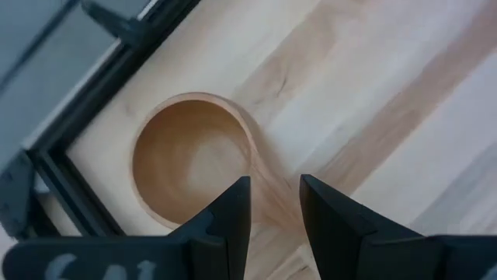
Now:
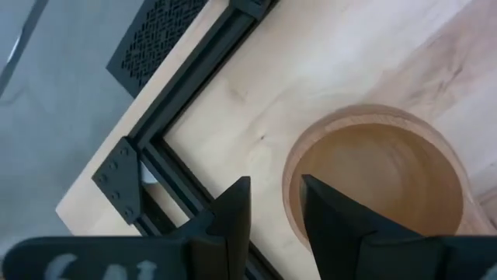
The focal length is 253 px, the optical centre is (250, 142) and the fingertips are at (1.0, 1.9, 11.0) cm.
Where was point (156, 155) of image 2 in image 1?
[52, 166]
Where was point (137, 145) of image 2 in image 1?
[35, 155]
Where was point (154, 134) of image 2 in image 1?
[53, 145]
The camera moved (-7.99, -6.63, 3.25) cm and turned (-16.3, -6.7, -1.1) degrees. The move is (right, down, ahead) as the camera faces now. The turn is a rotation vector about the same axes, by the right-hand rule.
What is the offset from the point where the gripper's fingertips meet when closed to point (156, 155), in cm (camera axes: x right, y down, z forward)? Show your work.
Same point in image 1: (52, 166)
Lens distortion: small
With the camera's turn undone = (52, 166) rotated by (16.3, 6.7, 1.1) degrees = (94, 91)
Shift in y = 91 - 155 = -64 px
Pixels from centre = 91 - 142 = -51 px
Depth = (focal length × move down - pixels from centre × move ahead) / shift = (253 × (-6.63) - (-51) × 3.25) / (-64) = (-1677.39 - (-165.75)) / (-64) = -1511.64 / (-64) = 23.6 cm
Right of the camera = (x - centre x) × depth / focal length = (156 - 250) × 23.6 / 253 = -8.8 cm
Down from the camera = (y - centre y) × depth / focal length = (155 - 142) × 23.6 / 253 = 1.2 cm
Offset = (right, down, depth) - fingertips = (-8.8, 1.2, 23.6) - (1.0, 1.9, 11.0) = (-9.8, -0.7, 12.6) cm
Would closing now pinch that exact spot? no
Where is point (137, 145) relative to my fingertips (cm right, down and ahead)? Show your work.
Same point in image 1: (35, 155)
Lens distortion: small
With the camera's turn undone = (35, 155) rotated by (16.3, 6.7, 1.1) degrees = (77, 80)
Shift in y = 80 - 145 = -65 px
Pixels from centre = 80 - 142 = -62 px
Depth = (focal length × move down - pixels from centre × move ahead) / shift = (253 × (-6.63) - (-62) × 3.25) / (-65) = (-1677.39 - (-201.5)) / (-65) = -1475.89 / (-65) = 22.7 cm
Right of the camera = (x - centre x) × depth / focal length = (137 - 250) × 22.7 / 253 = -10.1 cm
Down from the camera = (y - centre y) × depth / focal length = (145 - 142) × 22.7 / 253 = 0.3 cm
Offset = (right, down, depth) - fingertips = (-10.1, 0.3, 22.7) - (1.0, 1.9, 11.0) = (-11.1, -1.6, 11.7) cm
Would closing now pinch that exact spot? no
